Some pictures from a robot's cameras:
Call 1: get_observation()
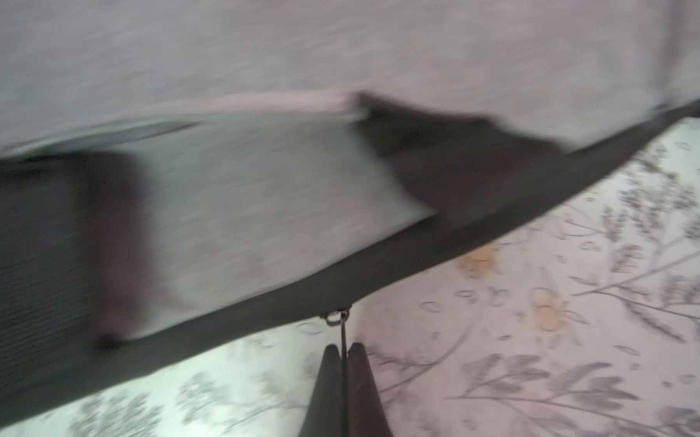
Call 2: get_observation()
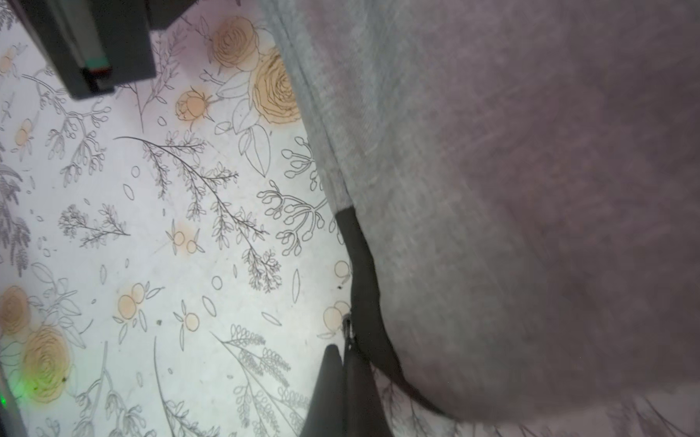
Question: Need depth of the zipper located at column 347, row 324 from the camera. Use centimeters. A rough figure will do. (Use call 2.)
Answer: Depth: 11 cm.

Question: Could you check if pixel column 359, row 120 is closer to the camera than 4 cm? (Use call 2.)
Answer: No

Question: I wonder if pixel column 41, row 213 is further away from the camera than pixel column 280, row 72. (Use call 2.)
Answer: Yes

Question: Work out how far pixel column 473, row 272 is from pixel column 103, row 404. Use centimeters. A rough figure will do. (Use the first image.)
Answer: Just about 17 cm.

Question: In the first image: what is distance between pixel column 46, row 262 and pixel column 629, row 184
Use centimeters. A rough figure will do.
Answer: That's roughly 24 cm.

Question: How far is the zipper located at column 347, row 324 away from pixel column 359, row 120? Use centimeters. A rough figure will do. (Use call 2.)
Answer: It comes to 8 cm.

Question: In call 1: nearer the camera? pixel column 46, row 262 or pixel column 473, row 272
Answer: It looks like pixel column 46, row 262 is nearer.

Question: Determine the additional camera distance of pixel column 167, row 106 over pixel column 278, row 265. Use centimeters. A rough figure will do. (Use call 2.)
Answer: Roughly 2 cm farther from the camera.

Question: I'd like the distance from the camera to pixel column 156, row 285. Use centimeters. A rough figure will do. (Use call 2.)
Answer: Pixel column 156, row 285 sits about 13 cm away.

